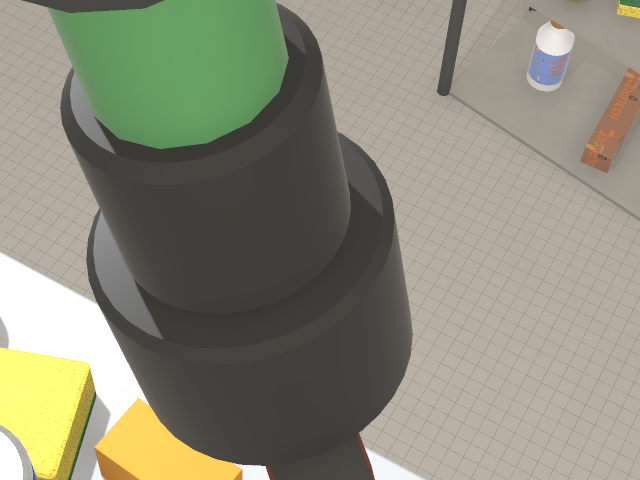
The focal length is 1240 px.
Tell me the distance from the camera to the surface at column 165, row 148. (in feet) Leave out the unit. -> 0.8
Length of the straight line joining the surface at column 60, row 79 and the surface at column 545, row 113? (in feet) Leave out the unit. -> 2.6
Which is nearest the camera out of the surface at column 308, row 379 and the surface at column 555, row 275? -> surface at column 308, row 379
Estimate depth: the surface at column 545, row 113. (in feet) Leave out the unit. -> 6.6
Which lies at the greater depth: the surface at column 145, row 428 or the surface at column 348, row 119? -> surface at column 348, row 119
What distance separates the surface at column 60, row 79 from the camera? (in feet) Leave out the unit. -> 6.6
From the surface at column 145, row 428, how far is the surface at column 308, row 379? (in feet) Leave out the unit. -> 1.4
